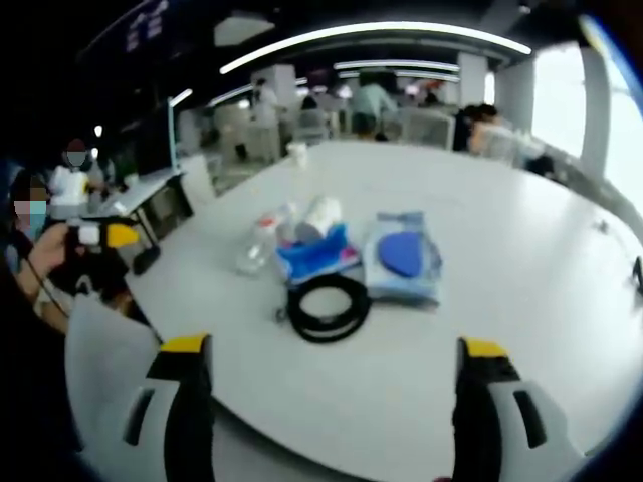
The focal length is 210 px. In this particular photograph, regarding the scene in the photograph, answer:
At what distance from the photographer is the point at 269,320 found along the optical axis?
0.273 metres

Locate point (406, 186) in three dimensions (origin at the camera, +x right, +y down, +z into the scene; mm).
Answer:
(217, -168, 565)

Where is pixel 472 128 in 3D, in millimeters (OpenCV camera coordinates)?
(1171, -965, 1267)

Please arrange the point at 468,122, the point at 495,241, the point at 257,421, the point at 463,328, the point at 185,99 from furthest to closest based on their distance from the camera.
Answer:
1. the point at 185,99
2. the point at 468,122
3. the point at 495,241
4. the point at 463,328
5. the point at 257,421

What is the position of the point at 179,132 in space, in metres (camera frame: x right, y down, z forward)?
(-3.472, -2.613, 3.483)

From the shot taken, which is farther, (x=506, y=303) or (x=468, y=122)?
(x=468, y=122)

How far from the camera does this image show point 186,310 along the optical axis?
0.289 metres

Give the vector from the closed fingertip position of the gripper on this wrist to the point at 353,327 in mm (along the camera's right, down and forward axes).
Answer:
(17, 45, 119)

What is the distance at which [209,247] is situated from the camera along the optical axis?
42.3 cm

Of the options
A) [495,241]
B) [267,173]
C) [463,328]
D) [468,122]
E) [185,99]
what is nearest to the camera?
[463,328]

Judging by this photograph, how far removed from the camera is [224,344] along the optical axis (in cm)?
24.3

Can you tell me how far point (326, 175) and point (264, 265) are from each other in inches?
16.75

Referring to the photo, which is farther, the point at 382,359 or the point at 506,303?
the point at 506,303

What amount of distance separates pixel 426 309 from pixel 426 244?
0.434 feet

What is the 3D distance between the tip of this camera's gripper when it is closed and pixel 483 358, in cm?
8.4

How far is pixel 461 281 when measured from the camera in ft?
0.942

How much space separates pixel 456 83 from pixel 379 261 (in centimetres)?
582.4

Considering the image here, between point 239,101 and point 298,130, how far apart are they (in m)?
2.773

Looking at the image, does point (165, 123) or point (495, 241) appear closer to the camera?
point (495, 241)

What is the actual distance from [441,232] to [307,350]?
33.0 cm

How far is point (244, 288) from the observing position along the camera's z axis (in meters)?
0.322

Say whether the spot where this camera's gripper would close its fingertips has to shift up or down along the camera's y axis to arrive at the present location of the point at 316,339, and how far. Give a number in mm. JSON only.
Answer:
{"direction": "down", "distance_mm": 59}

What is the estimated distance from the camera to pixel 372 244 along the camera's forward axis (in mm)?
356

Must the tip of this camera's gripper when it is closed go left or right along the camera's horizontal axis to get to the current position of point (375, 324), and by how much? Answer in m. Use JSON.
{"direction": "right", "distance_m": 0.046}

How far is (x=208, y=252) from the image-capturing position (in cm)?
41.0

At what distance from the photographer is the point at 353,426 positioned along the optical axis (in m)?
0.158

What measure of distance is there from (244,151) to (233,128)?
77.9 centimetres
